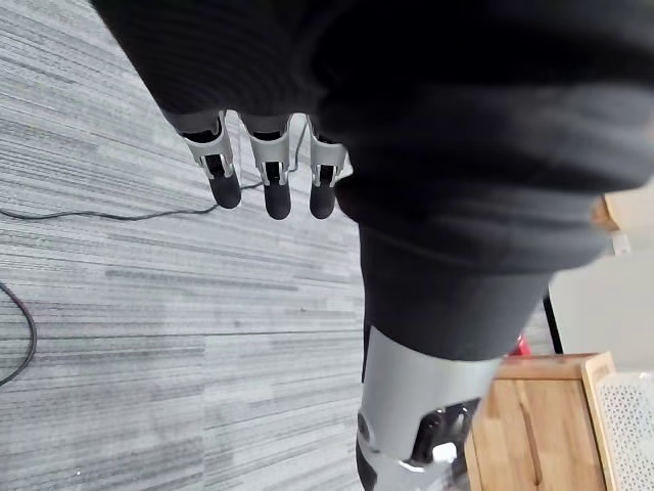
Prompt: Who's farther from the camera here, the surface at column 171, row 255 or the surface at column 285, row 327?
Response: The surface at column 285, row 327.

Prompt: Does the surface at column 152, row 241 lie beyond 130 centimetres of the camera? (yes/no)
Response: No.

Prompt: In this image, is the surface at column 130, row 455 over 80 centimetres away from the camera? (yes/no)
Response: No.

